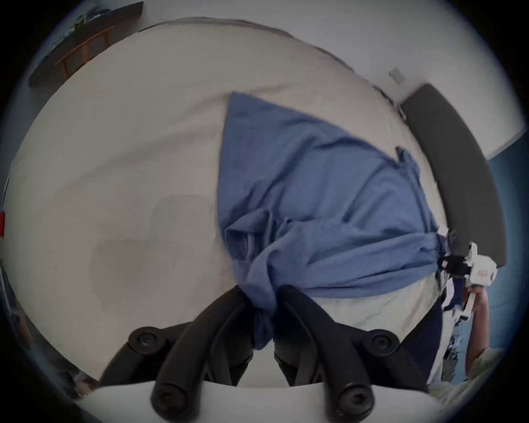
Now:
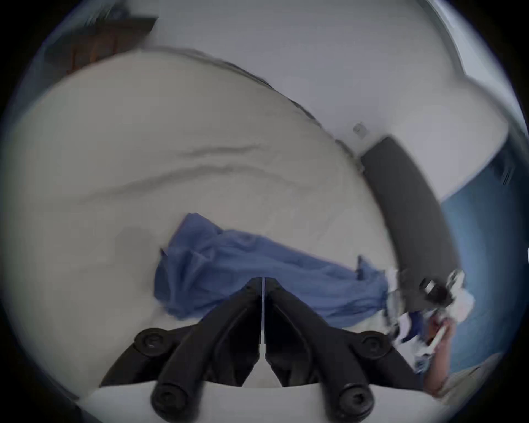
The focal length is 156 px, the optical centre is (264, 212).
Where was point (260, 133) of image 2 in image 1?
[291, 76]
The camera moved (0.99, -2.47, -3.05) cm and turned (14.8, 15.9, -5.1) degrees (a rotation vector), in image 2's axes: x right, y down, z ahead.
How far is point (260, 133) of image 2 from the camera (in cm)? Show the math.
In image 1: (291, 76)
Lens distortion: too large to triangulate
Depth by eye ≈ 39.3 cm
